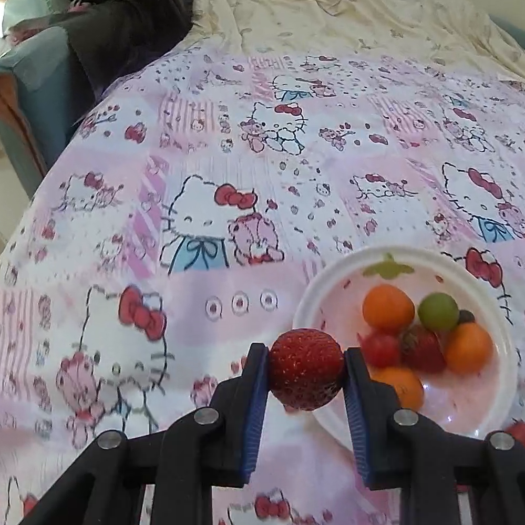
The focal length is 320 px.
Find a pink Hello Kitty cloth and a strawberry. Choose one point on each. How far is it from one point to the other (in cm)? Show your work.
Pink Hello Kitty cloth: at (172, 243), depth ≈ 26.9 cm
Strawberry: at (306, 359), depth ≈ 11.3 cm
Difference across the image ≈ 13.1 cm
Depth difference = 26.9 - 11.3 = 15.6 cm
Straight-line distance = √(difference across the image² + depth difference²) = √(13.1² + 15.6²) = 20.4 cm
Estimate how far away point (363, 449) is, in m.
0.074
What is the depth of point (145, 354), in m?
0.215
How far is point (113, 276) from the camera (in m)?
0.234
